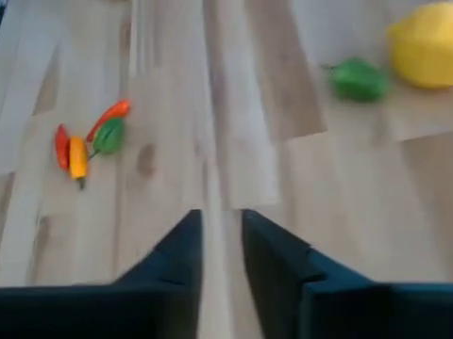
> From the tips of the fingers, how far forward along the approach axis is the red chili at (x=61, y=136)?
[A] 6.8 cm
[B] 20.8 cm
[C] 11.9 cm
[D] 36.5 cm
[B] 20.8 cm
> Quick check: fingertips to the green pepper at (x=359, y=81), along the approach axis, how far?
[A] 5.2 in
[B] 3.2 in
[A] 5.2 in
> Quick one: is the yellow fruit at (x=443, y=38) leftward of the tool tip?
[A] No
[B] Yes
[A] No
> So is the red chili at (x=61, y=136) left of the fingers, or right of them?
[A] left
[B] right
[A] left
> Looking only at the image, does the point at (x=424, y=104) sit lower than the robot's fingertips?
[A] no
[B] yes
[A] no
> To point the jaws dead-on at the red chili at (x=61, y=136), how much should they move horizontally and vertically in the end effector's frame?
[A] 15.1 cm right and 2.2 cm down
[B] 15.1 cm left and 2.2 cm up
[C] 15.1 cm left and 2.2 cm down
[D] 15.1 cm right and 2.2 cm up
[C] 15.1 cm left and 2.2 cm down
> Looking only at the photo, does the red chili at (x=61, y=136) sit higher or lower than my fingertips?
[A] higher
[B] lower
[A] higher
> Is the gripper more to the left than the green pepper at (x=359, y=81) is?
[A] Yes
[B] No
[A] Yes
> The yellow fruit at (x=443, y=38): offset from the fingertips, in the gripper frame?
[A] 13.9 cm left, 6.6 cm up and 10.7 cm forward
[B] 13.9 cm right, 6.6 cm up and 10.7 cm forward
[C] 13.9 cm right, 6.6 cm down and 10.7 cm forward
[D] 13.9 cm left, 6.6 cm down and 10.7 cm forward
[B] 13.9 cm right, 6.6 cm up and 10.7 cm forward
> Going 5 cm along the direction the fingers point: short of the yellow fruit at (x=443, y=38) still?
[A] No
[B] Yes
[B] Yes
